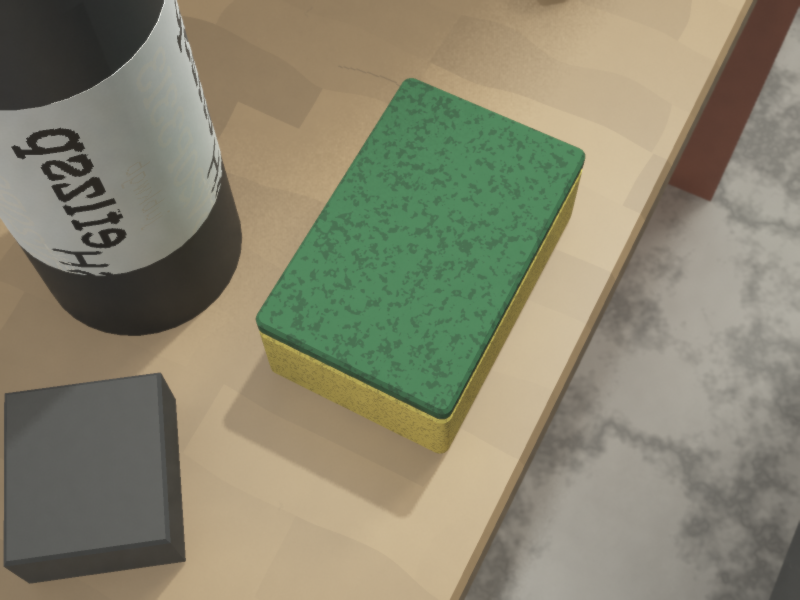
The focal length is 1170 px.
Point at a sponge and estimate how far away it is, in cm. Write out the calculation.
Position in the image: (421, 263)
Opposite edges: (340, 405), (494, 112)
Size in pixels = √((494 − 340)² + (405 − 112)²) = 331 px
Actual size ≈ 9.2 cm
Distance = focal length × actual size ÷ size in pixels = 1170 × 9.2 ÷ 331 = 32.5 cm
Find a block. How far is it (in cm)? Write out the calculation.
Position in the image: (92, 479)
Opposite edges: (84, 383), (95, 573)
Size in pixels = √((95 − 84)² + (573 − 383)²) = 190 px
Actual size ≈ 4.9 cm
Distance = focal length × actual size ÷ size in pixels = 1170 × 4.9 ÷ 190 = 30.2 cm
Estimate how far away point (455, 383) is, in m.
0.292
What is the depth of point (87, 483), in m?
0.296
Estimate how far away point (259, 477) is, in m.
0.320
